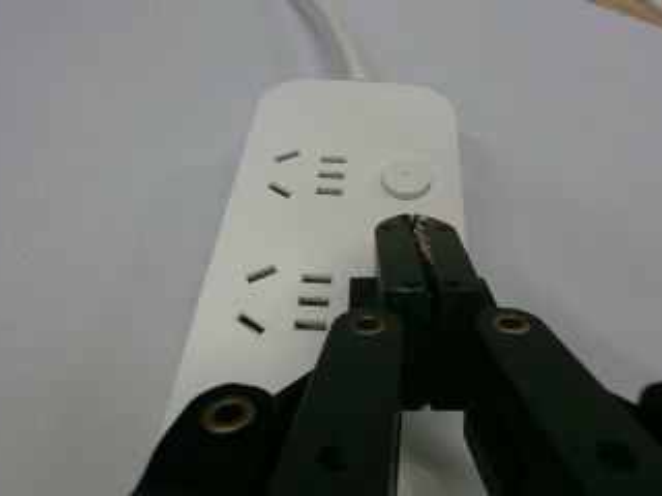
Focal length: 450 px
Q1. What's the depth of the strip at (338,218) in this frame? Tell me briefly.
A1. Depth: 12.5 centimeters.

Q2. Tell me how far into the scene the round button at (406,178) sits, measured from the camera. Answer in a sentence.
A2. The camera is 13.0 centimeters from the round button at (406,178).

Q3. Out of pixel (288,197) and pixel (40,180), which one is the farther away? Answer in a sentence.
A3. That would be pixel (40,180).

